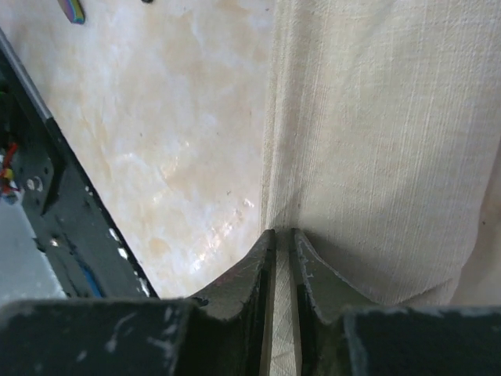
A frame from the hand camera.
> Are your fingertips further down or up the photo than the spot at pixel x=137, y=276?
Up.
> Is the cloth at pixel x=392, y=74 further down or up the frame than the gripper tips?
Up.
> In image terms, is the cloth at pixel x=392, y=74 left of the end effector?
No.
